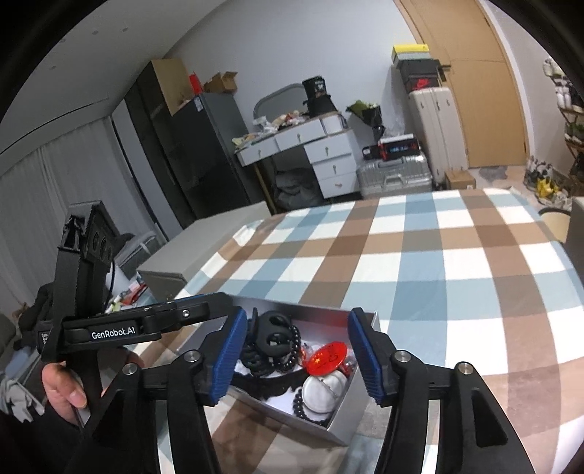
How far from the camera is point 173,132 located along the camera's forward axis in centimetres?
188.7

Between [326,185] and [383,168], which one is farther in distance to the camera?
[326,185]

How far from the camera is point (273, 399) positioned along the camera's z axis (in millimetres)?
186

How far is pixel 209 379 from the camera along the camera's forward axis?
0.066 meters

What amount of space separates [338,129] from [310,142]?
23.0cm

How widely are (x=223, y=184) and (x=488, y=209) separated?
2.129 metres

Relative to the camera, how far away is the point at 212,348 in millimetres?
82

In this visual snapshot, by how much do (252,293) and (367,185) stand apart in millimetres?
1228

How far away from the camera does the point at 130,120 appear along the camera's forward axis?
6.422 feet

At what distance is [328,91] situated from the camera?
1.622 meters

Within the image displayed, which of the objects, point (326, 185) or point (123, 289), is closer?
point (123, 289)

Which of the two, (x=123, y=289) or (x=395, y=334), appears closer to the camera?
(x=395, y=334)

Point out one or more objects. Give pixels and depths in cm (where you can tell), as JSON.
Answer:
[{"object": "white desk", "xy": [310, 142], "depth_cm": 154.7}, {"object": "black bead bracelet", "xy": [296, 341]}, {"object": "silver round badge", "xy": [323, 392], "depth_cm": 16.8}]

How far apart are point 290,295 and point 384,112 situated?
1.945 meters

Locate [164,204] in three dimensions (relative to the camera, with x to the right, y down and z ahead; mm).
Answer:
(-1804, -655, 2607)

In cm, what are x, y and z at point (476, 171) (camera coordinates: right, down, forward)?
(157.3, -72.1, 142.4)

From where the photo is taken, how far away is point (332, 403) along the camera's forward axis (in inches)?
6.21

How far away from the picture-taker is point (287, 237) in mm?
507
